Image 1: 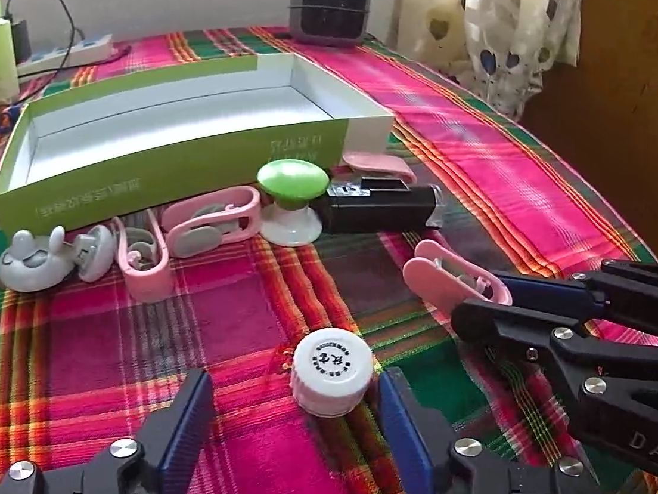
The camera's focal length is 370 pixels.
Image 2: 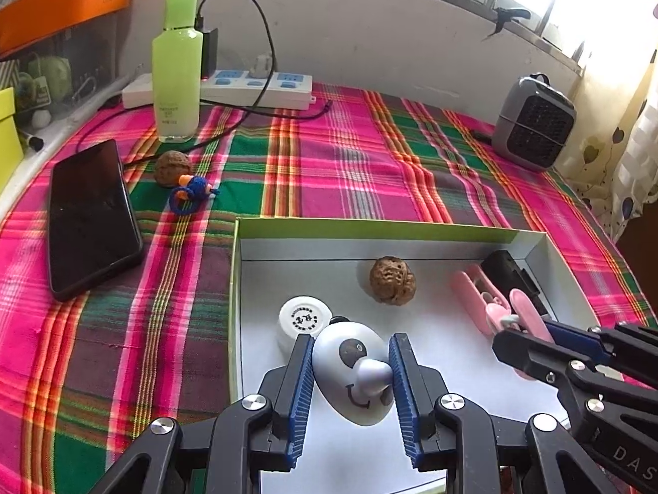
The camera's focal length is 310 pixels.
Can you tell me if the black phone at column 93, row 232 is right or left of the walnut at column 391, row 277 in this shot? left
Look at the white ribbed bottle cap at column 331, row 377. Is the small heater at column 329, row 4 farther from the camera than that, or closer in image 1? farther
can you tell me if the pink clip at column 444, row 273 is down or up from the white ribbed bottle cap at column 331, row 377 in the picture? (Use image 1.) up
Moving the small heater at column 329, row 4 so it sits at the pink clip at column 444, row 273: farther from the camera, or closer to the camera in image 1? closer
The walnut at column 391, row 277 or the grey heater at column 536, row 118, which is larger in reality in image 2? the grey heater
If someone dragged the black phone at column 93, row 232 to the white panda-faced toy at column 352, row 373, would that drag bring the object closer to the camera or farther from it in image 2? closer
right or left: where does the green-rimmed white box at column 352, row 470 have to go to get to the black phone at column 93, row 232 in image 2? left
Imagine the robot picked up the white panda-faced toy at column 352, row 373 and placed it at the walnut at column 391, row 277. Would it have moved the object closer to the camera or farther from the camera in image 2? farther
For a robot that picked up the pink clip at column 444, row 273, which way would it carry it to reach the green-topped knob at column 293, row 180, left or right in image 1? left
